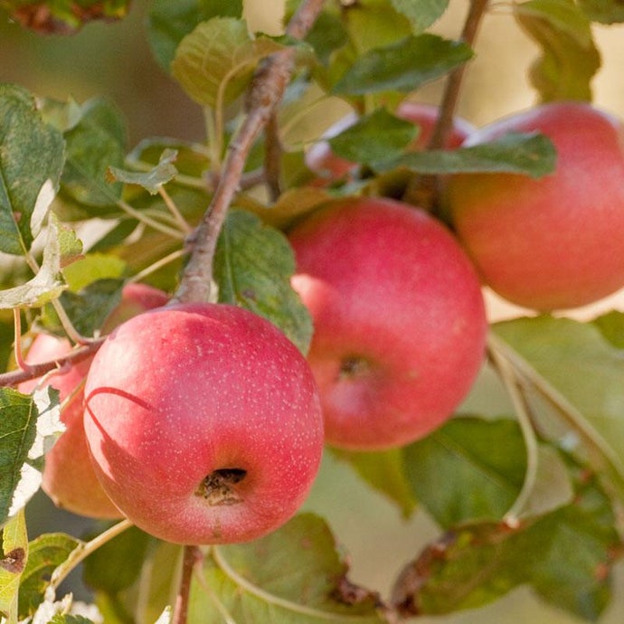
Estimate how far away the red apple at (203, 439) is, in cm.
145.0
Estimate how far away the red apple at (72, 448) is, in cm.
153.7
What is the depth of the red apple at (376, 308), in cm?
160.3
